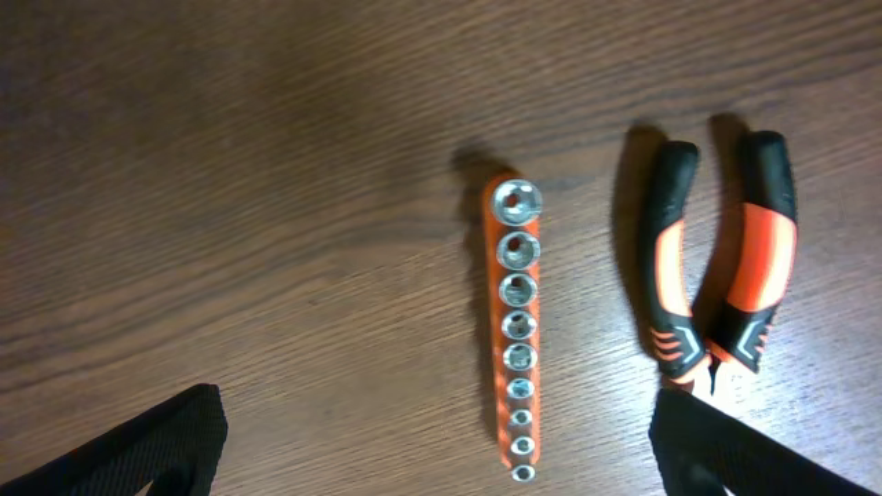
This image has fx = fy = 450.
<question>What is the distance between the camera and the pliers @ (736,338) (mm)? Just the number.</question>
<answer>166</answer>
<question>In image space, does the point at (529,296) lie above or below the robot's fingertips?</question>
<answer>above</answer>
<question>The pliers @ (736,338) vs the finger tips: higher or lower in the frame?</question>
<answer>higher</answer>
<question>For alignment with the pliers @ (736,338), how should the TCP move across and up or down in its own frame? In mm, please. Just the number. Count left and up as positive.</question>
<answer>[-112, -29]</answer>
